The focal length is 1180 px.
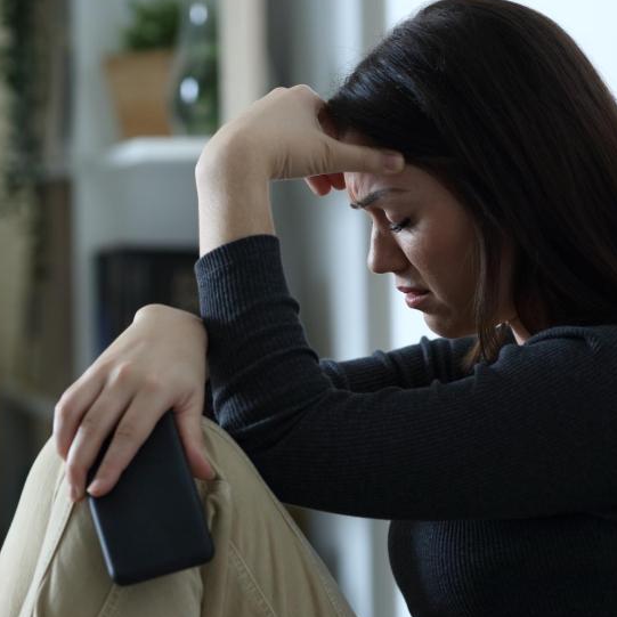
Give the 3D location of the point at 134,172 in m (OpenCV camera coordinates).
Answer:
(-0.38, -0.30, 2.58)

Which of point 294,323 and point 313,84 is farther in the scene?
point 313,84

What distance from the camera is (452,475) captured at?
0.86 metres

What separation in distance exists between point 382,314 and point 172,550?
1.08 meters

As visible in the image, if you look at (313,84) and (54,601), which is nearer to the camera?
(54,601)

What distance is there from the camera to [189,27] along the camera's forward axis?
7.35ft

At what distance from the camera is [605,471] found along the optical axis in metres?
0.87

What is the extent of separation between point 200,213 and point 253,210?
6cm

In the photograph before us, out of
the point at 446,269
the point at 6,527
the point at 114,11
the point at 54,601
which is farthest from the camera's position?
the point at 6,527

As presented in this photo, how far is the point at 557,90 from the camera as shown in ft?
3.13

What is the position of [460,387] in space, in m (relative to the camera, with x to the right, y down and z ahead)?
(0.11, 0.06, 0.88)

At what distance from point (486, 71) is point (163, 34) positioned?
5.27ft

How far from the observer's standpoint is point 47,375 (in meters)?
2.99

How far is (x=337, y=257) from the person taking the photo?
6.51 ft

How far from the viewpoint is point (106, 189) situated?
2645 millimetres

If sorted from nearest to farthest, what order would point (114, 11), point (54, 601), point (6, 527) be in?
point (54, 601)
point (114, 11)
point (6, 527)

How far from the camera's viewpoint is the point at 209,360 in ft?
3.14

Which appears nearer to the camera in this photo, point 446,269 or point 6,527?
point 446,269

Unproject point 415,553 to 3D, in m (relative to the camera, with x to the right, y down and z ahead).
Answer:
(0.09, 0.21, 1.03)

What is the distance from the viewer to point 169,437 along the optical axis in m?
0.86

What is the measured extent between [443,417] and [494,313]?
17 cm

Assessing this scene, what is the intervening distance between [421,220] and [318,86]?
1.03 meters

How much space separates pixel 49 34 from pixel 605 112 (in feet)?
6.86
